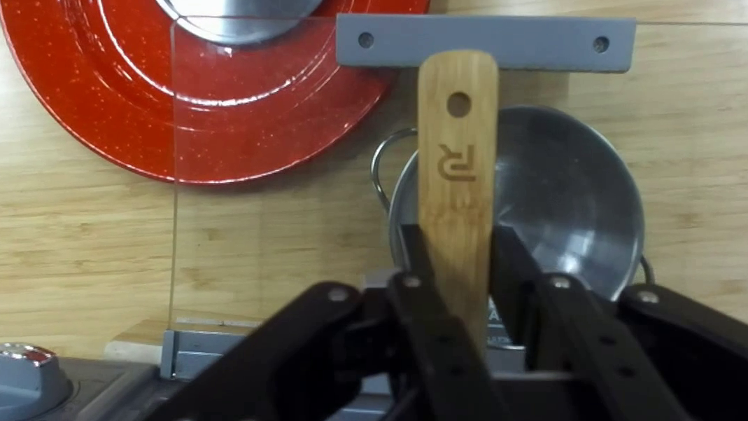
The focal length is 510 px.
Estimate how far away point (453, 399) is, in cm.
7.9
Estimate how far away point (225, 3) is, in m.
0.30
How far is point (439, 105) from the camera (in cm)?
15.7
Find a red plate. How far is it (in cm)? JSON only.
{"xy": [85, 22], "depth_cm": 30.8}
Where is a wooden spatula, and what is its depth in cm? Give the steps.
Location: (459, 72)
Endpoints: (419, 199), (493, 201)
Size in the image = √((493 - 419)² + (201 - 199)²) = 74 px
True size ≈ 2.3 cm
Depth = focal length · true size / size in the image = 510 · 2.3 / 74 = 15.9 cm
